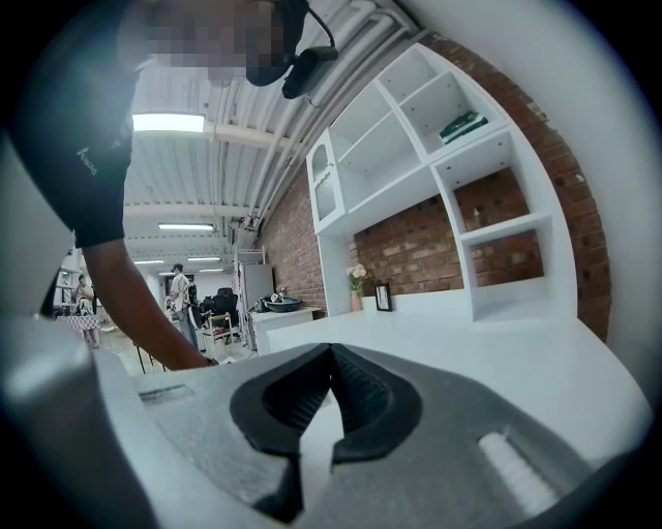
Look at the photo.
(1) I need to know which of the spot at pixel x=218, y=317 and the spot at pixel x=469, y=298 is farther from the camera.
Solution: the spot at pixel x=218, y=317
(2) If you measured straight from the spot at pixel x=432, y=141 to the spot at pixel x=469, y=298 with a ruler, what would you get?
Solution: 74.7 cm
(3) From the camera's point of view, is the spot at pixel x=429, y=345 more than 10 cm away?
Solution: yep
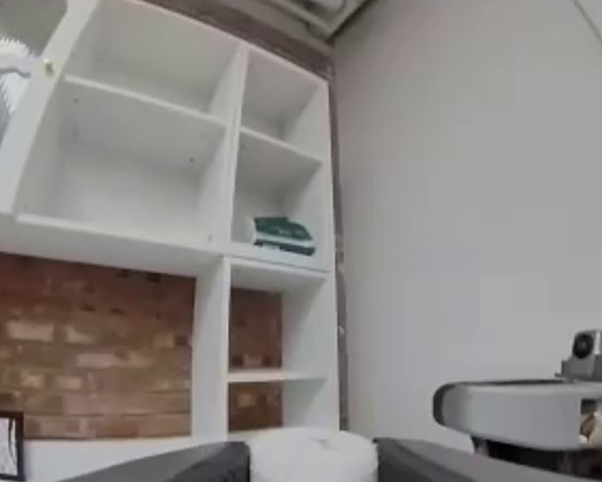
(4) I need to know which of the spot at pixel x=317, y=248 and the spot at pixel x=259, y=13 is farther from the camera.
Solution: the spot at pixel x=259, y=13
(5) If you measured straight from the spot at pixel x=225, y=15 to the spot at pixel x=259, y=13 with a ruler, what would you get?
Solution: 20.3 cm
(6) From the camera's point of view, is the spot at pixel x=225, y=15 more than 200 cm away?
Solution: nope
